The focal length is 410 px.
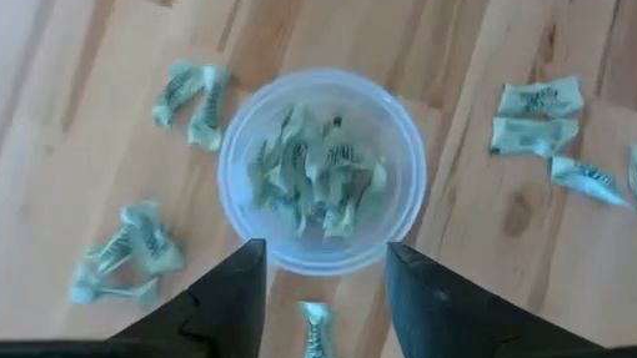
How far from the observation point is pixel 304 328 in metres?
0.284

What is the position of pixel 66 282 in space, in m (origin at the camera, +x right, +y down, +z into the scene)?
(-0.183, 0.075, 0.279)

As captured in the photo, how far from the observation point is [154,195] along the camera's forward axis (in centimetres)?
28.8

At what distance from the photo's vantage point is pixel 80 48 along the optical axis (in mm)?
295

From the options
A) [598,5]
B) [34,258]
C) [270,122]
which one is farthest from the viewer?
[598,5]

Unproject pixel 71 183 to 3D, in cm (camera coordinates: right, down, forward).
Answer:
(-18.1, 0.4, 28.5)

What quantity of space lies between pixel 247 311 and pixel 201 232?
0.217 m

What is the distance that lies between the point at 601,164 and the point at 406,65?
15.9 centimetres

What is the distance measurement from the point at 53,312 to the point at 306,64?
0.259 metres

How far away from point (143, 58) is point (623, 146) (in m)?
0.360

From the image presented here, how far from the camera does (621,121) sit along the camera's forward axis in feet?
1.013

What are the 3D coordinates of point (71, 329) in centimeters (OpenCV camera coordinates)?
(-17.8, 10.9, 27.6)

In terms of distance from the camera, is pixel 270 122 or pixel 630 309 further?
pixel 630 309

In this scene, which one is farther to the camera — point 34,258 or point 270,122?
point 34,258

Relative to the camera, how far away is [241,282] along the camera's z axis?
7.9cm

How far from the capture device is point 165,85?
296 mm

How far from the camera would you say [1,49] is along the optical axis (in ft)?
0.958

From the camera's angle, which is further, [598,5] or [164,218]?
[598,5]

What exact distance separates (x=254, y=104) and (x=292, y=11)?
0.417ft

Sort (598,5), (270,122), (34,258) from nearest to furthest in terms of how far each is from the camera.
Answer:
(270,122)
(34,258)
(598,5)

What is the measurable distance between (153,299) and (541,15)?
355mm

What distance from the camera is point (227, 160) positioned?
0.209 metres

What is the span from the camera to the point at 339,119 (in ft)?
0.772
